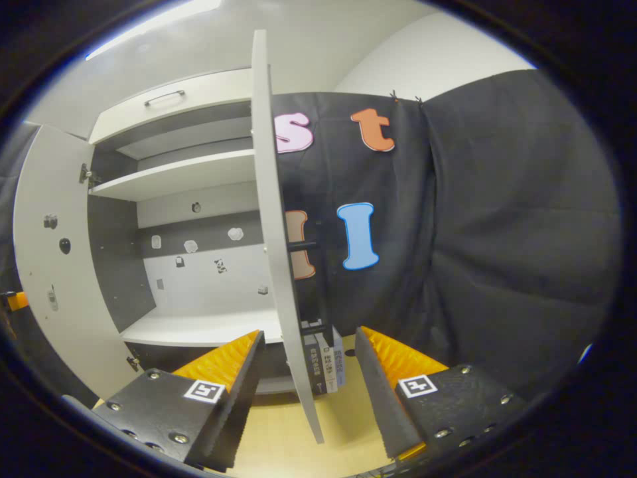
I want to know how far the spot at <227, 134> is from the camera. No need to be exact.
Approximately 459 mm.

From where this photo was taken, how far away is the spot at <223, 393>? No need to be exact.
The depth is 58 mm.

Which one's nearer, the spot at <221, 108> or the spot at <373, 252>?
The spot at <221, 108>, I think.

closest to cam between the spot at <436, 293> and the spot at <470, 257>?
The spot at <470, 257> is nearer.

